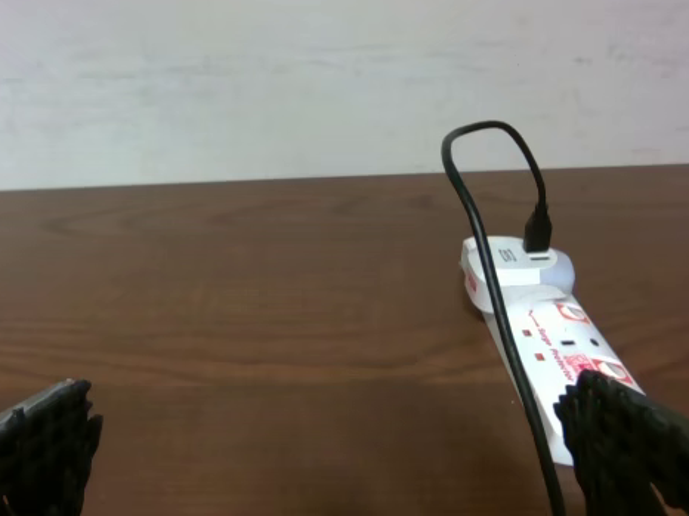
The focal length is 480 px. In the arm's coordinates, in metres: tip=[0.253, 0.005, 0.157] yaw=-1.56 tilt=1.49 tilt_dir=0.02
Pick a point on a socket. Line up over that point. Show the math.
Socket: pixel (544, 333)
Going straight down, the gripper lands: below the picture
Offset right in the picture: about 0.138 m
Offset up in the picture: about 0.179 m
Picture right, in the arm's axes = (cos(yaw), sin(yaw)) = (cos(-1.56), sin(-1.56)) = (0.011, -1.000)
Picture up, in the arm's axes = (-sin(yaw), cos(yaw)) = (1.000, 0.011)
Move = offset right * picture right + offset up * picture up = 0.138 * (0.011, -1.000) + 0.179 * (1.000, 0.011) = (0.181, -0.136) m
New position = tip + move = (0.253, 0.005) + (0.181, -0.136) = (0.434, -0.131) m
Distance to move = sqrt(0.181^2 + (-0.136)^2) = 0.226 m
Already lined up (within 0.02 m)? 0.226 >= 0.02, so no
